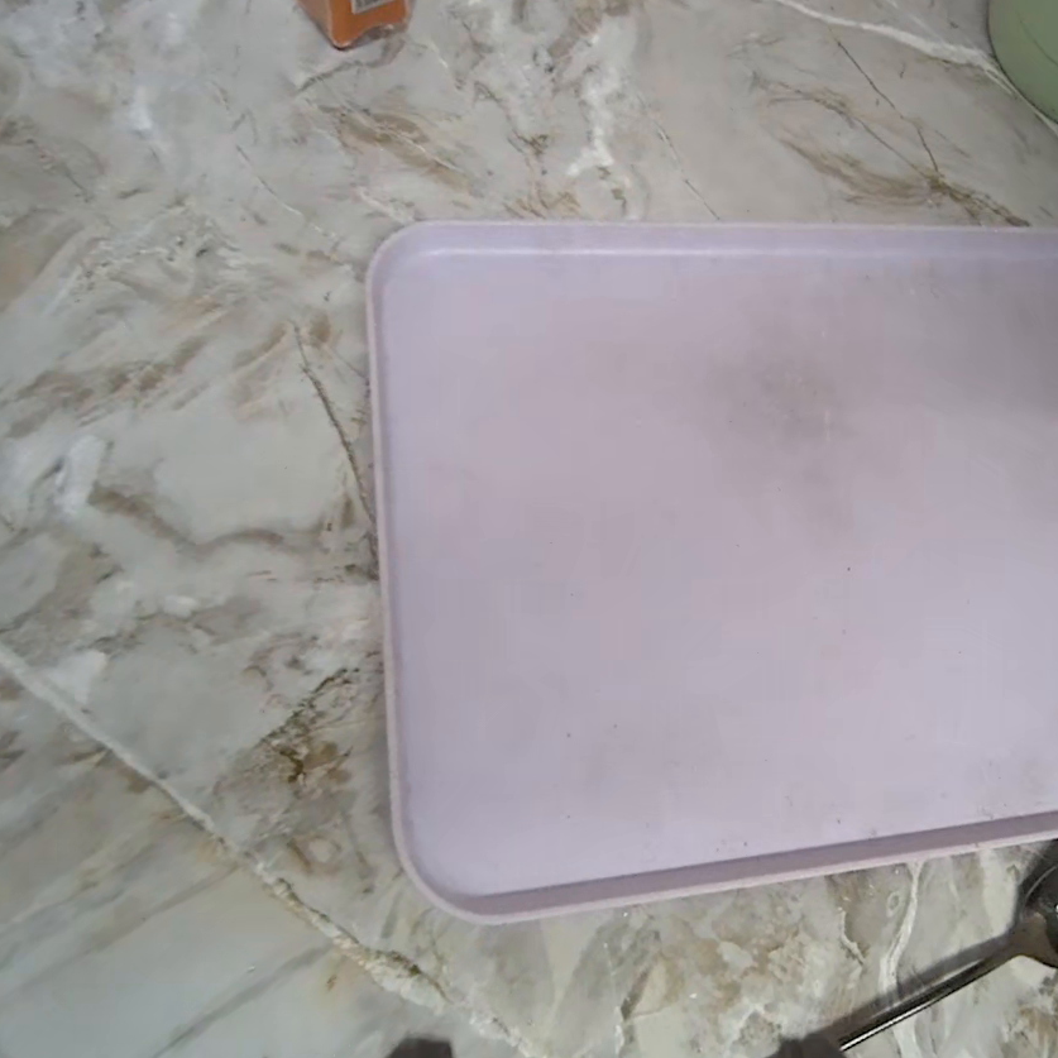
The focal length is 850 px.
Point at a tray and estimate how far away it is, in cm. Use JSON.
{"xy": [831, 597], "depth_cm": 34.0}
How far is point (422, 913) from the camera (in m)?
0.280
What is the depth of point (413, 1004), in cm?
27.1
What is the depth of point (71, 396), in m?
0.314
